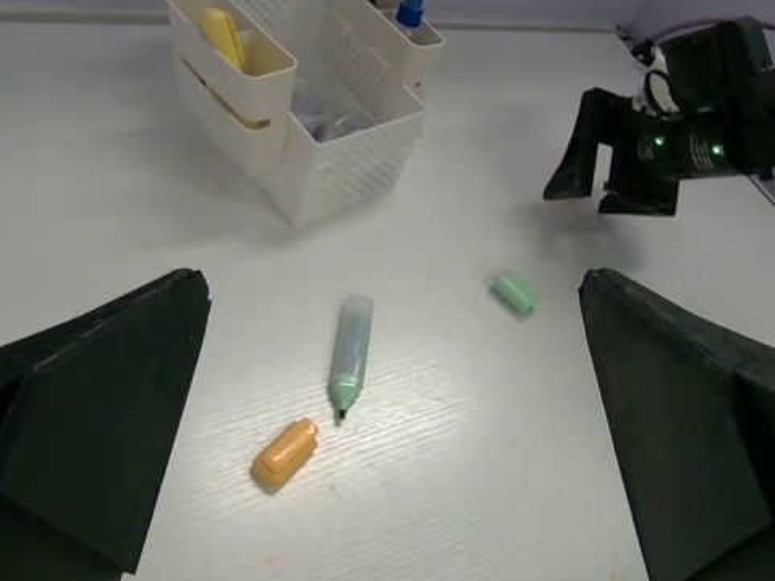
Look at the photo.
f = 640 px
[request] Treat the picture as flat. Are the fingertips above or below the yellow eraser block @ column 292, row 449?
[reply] The fingertips appear above the yellow eraser block @ column 292, row 449 in the picture.
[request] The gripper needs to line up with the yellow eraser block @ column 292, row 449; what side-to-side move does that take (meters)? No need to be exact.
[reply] 0.07 meters to the left or so.
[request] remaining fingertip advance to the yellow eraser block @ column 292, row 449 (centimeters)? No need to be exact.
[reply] Approximately 5 centimeters.
